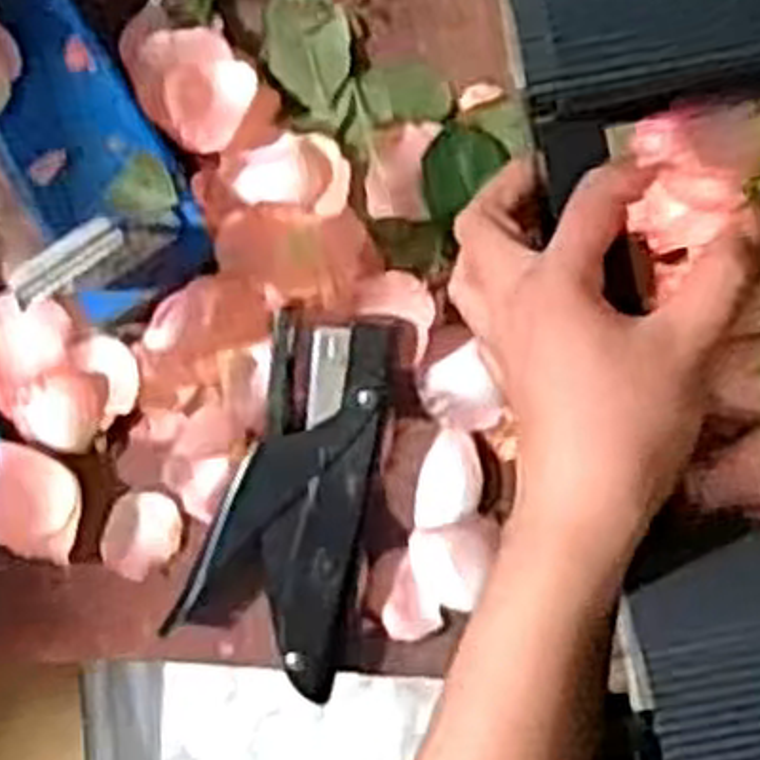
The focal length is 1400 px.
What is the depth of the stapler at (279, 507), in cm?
55.8
